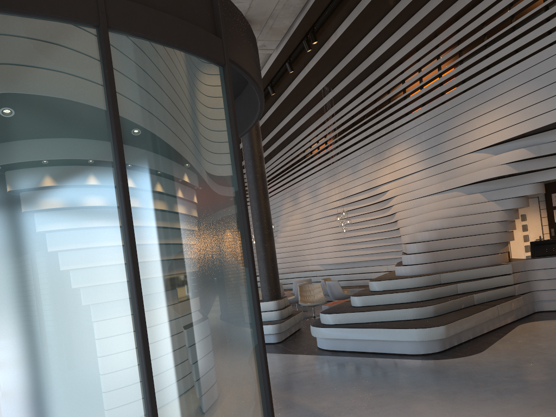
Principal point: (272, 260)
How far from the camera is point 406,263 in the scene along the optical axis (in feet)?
27.0

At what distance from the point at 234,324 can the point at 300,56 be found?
33.9 ft

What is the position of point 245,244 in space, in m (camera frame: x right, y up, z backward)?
(-0.12, 0.07, -2.17)

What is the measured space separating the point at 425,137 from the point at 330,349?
490 centimetres

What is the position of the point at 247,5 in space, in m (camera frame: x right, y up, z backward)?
(-0.45, 4.53, -8.50)

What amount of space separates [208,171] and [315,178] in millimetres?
13132

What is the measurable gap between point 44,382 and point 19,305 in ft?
0.84

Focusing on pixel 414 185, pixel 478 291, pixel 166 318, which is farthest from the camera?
pixel 414 185

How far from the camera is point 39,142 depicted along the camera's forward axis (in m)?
1.56

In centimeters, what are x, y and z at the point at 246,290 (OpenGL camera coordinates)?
(-11, -13, -214)

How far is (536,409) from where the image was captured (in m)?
3.90

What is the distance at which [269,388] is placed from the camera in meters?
2.17

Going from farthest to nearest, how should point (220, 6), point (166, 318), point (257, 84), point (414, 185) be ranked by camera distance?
point (414, 185)
point (257, 84)
point (220, 6)
point (166, 318)

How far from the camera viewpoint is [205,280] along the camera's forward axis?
1.93 metres

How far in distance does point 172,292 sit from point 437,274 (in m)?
6.55

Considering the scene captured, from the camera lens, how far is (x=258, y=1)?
842 centimetres

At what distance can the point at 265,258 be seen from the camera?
894 centimetres

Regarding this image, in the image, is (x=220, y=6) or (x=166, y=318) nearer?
(x=166, y=318)

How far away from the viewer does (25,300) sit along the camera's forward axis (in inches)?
59.6

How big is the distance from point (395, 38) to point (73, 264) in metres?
9.47

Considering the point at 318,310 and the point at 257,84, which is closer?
the point at 257,84

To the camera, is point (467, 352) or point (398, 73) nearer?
point (467, 352)

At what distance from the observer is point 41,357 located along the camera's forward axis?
153 cm
